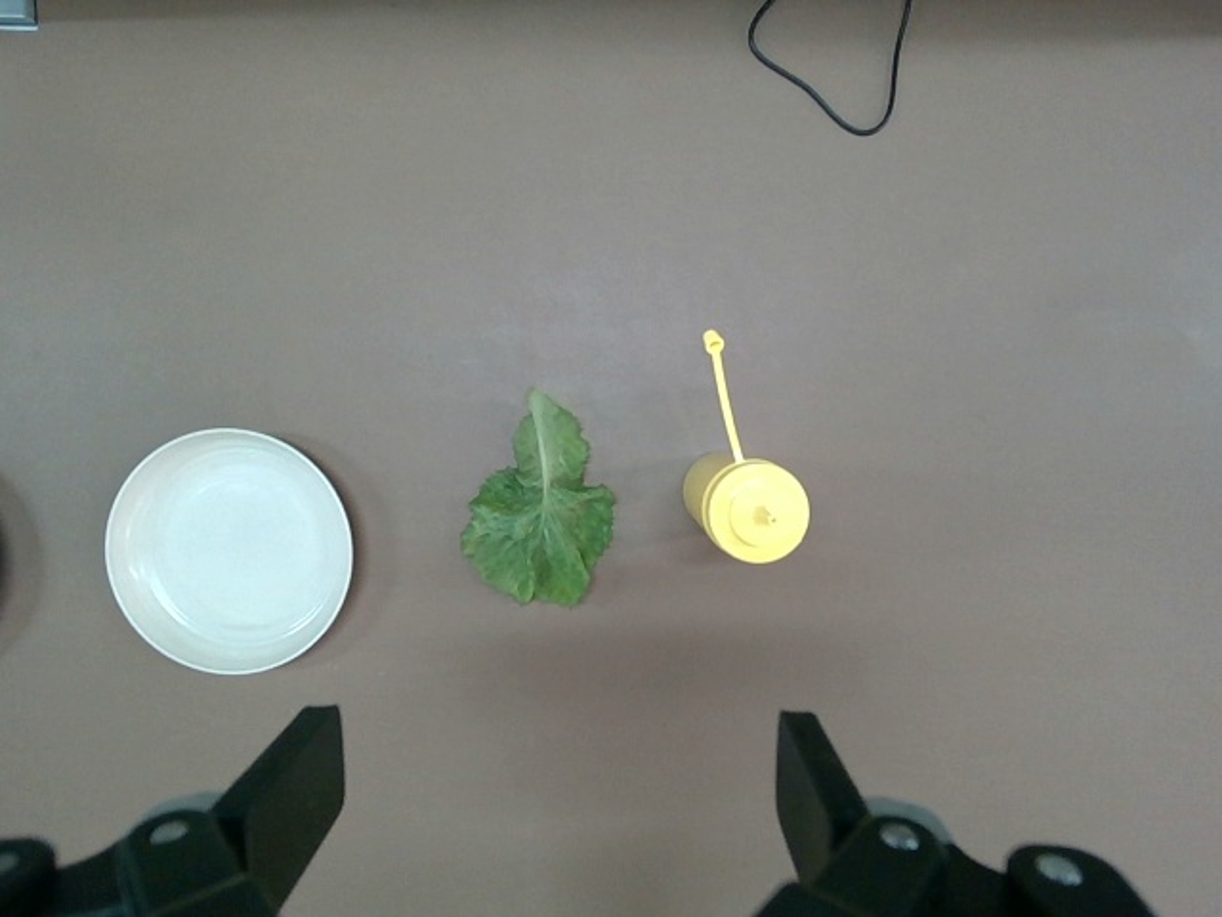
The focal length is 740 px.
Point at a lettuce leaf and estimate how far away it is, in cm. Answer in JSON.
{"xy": [537, 535], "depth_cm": 59.4}
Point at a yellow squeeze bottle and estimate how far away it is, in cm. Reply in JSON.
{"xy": [749, 505], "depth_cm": 43.8}
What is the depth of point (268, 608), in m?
0.607
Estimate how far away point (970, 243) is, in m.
0.603
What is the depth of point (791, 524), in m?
0.441
